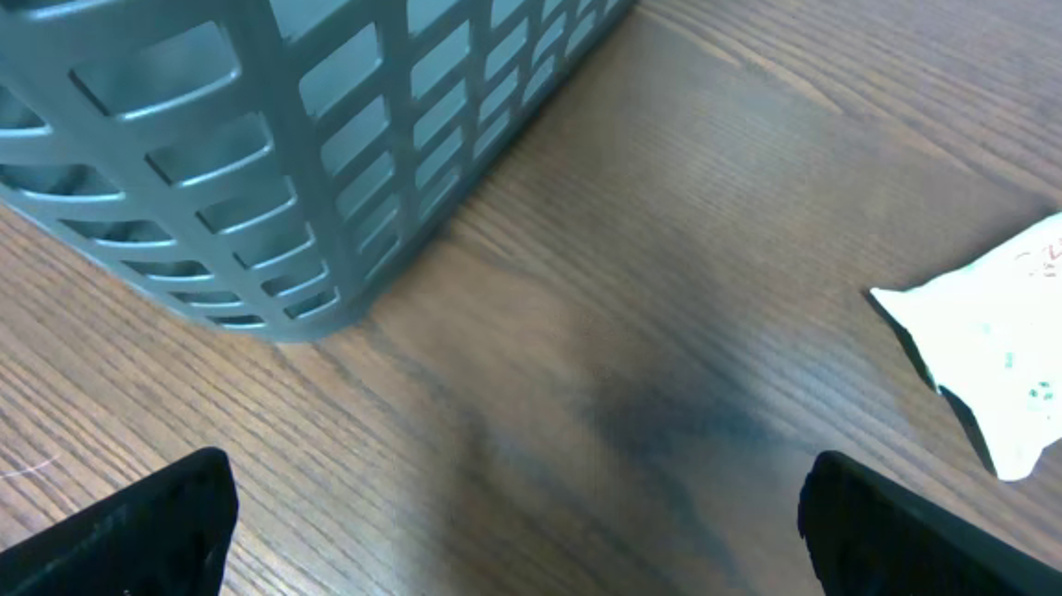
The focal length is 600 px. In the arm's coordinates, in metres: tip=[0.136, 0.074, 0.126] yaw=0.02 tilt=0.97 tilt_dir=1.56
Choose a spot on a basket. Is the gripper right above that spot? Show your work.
Basket: pixel (237, 104)
Spot straight below the gripper: (491, 553)
Gap right in the image ≈ -0.051 m
Gap up in the image ≈ 0.062 m
Image right, in the arm's axes = (cos(yaw), sin(yaw)) = (cos(0.02), sin(0.02)) = (1.000, 0.020)
Image up, in the arm's axes = (-sin(yaw), cos(yaw)) = (-0.020, 1.000)
Move = gap right × image right + gap up × image up = -0.051 × (1.000, 0.020) + 0.062 × (-0.020, 1.000) = (-0.052, 0.061) m
Target = tip + move = (0.136, 0.074) + (-0.052, 0.061) = (0.084, 0.135) m
Length of the move = √((-0.052)² + 0.061²) = 0.080 m
Lined up (within 0.02 m)? 0.080 ≥ 0.02, so no
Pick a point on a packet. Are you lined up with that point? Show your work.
Packet: pixel (1000, 320)
Spot straight below the gripper: (491, 553)
Gap right in the image ≈ 0.210 m
Gap up in the image ≈ 0.090 m
Image right, in the arm's axes = (cos(yaw), sin(yaw)) = (cos(0.02), sin(0.02)) = (1.000, 0.020)
Image up, in the arm's axes = (-sin(yaw), cos(yaw)) = (-0.020, 1.000)
Move = gap right × image right + gap up × image up = 0.210 × (1.000, 0.020) + 0.090 × (-0.020, 1.000) = (0.208, 0.094) m
Target = tip + move = (0.136, 0.074) + (0.208, 0.094) = (0.344, 0.168) m
Length of the move = √(0.208² + 0.094²) = 0.228 m
Lined up (within 0.02 m)? 0.228 ≥ 0.02, so no
